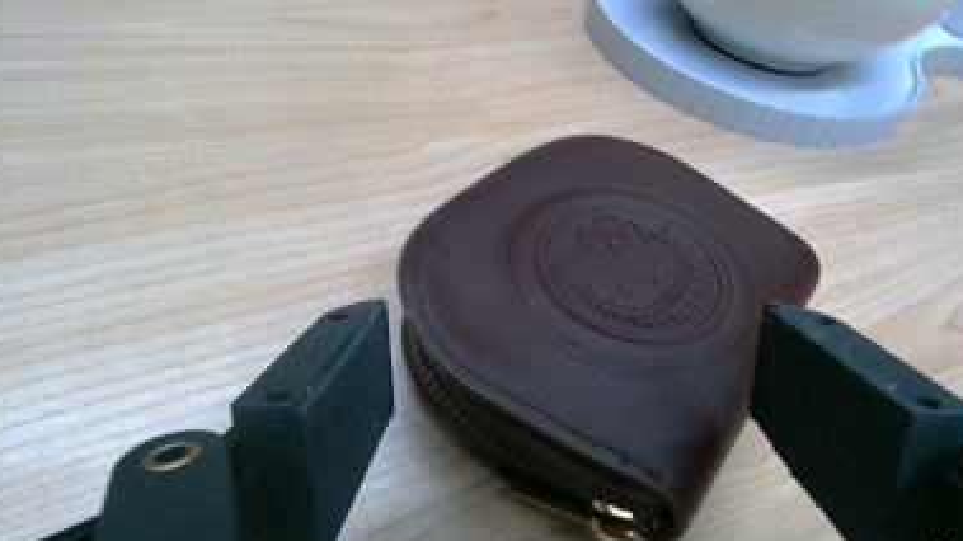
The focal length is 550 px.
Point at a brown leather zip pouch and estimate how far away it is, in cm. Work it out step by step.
Pixel: (593, 273)
Opposite edges: (415, 232), (746, 405)
Apparent size = √((746 - 415)² + (405 - 232)²) = 373 px
Actual size ≈ 8.4 cm
Distance = focal length × actual size / apparent size = 550 × 8.4 / 373 = 12.4 cm
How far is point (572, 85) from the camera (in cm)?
23.9
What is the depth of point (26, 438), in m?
0.117
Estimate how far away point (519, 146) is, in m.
0.206
